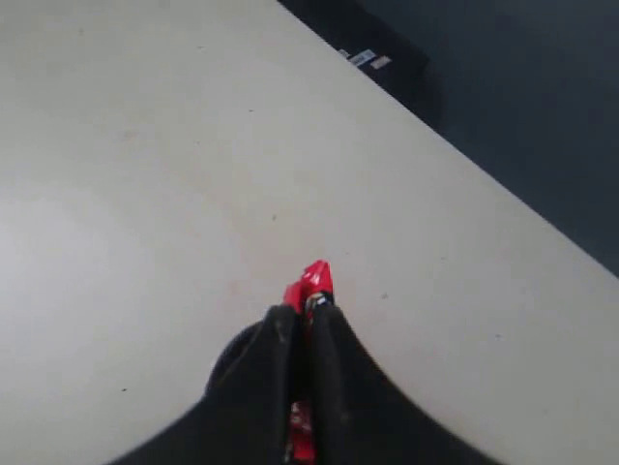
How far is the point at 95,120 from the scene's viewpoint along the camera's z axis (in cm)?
33.5

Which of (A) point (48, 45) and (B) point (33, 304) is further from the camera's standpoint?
(A) point (48, 45)

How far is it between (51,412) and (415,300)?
0.202 meters

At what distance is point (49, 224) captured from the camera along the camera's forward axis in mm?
285

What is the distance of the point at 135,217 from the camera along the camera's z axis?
11.66 inches

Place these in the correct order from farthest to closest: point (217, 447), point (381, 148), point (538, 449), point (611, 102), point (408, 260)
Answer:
1. point (611, 102)
2. point (381, 148)
3. point (408, 260)
4. point (538, 449)
5. point (217, 447)

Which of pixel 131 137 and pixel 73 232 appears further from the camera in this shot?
pixel 131 137

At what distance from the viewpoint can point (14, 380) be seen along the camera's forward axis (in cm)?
23.6

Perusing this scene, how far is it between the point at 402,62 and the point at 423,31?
0.160ft

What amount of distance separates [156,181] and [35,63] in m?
0.144

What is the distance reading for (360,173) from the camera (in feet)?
1.121

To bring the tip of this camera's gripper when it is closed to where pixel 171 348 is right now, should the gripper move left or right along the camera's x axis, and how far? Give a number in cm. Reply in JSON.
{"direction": "left", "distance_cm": 7.2}

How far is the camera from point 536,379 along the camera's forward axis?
274 mm

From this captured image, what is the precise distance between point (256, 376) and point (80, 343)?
0.204 m

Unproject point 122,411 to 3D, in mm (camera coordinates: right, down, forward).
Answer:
(-91, 97, 235)

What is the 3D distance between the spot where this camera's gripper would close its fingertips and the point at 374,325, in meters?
0.167

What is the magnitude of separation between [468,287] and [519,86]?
391mm

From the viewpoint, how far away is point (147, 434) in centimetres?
23.1

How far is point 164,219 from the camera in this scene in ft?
0.979

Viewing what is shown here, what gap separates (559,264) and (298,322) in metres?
0.269

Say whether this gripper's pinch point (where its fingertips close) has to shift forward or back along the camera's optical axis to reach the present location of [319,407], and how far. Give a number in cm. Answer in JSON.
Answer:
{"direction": "back", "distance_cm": 2.6}

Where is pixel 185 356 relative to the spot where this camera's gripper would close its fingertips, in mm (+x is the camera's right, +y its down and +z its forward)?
(-64, 44, 133)

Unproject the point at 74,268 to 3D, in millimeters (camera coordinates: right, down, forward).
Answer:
(-132, 31, 272)

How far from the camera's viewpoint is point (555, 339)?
29.0 cm

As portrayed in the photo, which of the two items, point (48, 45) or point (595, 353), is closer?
point (595, 353)

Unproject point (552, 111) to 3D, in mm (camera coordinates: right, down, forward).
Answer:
(292, -121, 575)

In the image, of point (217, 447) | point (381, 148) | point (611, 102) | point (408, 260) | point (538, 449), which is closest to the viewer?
point (217, 447)
